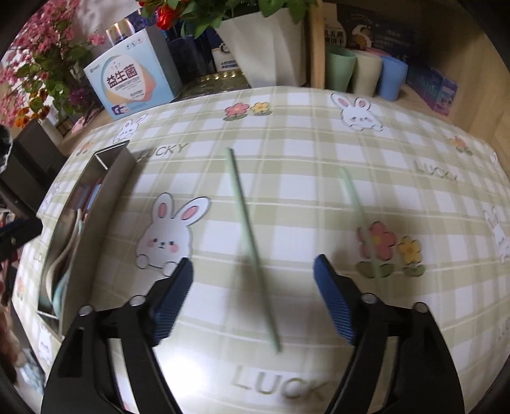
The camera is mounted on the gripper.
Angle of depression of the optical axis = 56°
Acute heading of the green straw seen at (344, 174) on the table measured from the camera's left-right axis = 86°
